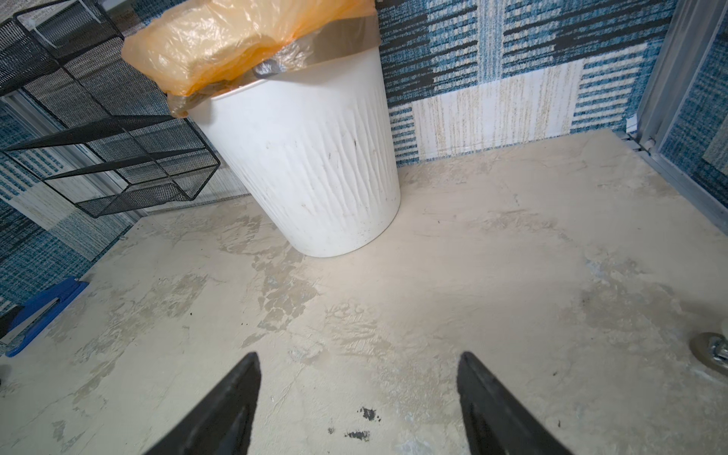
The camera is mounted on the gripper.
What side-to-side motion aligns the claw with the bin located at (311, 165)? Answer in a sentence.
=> The side offset from the fingertips to the bin located at (311, 165) works out to 5.0 centimetres to the left.
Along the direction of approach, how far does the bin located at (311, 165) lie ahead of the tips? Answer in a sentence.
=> Only counting the approach direction, the bin located at (311, 165) is forward of the fingertip plane by 22.2 centimetres.
